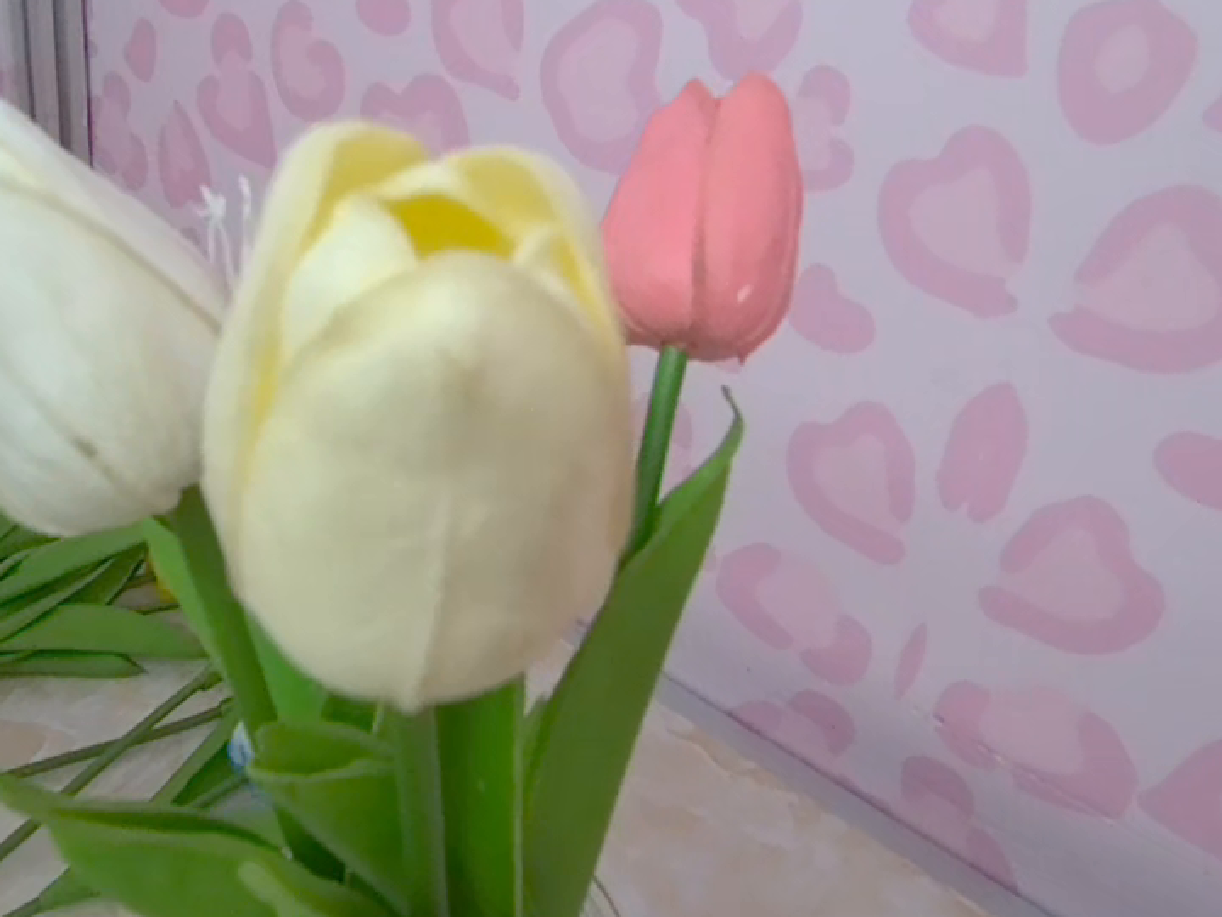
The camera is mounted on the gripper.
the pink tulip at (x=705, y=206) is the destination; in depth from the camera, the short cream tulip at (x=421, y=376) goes farther
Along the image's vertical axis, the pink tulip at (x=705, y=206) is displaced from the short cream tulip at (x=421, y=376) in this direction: up.
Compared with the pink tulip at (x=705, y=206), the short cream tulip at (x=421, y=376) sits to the left in the photo.
